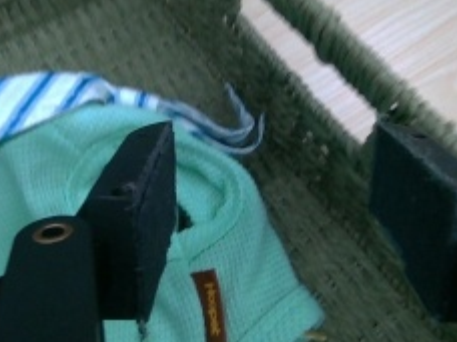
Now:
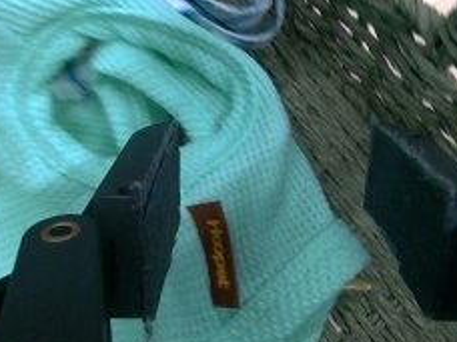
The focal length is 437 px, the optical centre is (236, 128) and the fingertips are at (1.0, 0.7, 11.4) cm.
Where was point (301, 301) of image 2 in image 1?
out of view
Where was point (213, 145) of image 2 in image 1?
[210, 227]
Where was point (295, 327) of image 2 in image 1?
out of view
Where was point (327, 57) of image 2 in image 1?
[296, 162]
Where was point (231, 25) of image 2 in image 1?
[225, 140]
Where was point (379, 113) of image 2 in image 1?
[336, 204]
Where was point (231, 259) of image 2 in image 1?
[221, 313]
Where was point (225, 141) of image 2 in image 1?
[219, 225]
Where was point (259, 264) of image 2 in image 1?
[242, 317]
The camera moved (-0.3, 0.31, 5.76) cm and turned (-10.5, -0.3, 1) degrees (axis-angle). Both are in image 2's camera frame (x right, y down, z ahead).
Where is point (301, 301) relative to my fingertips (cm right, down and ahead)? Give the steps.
Match in image 1: out of view, so can't triangulate
Estimated depth ≈ 13.8 cm
Right of the camera = (x − centre x) × depth / focal length = (301 − 236) × 13.8 / 437 = 2.1 cm
Down from the camera = (y − centre y) × depth / focal length = (301 − 128) × 13.8 / 437 = 5.5 cm
From the fingertips = (right, down, depth) − fingertips = (2.1, 5.5, 13.8) − (1.0, 0.7, 11.4) = (1.1, 4.8, 2.4) cm
Between the fingers? no
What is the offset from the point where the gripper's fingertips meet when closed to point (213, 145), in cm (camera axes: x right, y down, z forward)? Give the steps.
Match in image 1: (210, 227)
Lens distortion: small
Without the rotation = (210, 227) rotated by (10.5, 0.3, -1) degrees = (214, 146)
Shift in x = 214 − 213 = 1 px, too small to triangulate
Estimated depth ≈ 13.9 cm
Right of the camera = (x − centre x) × depth / focal length = (213 − 236) × 13.9 / 437 = -0.7 cm
Down from the camera = (y − centre y) × depth / focal length = (145 − 128) × 13.9 / 437 = 0.5 cm
From the fingertips = (right, down, depth) − fingertips = (-0.7, 0.5, 13.9) − (1.0, 0.7, 11.4) = (-1.7, -0.2, 2.5) cm
Between the fingers? no
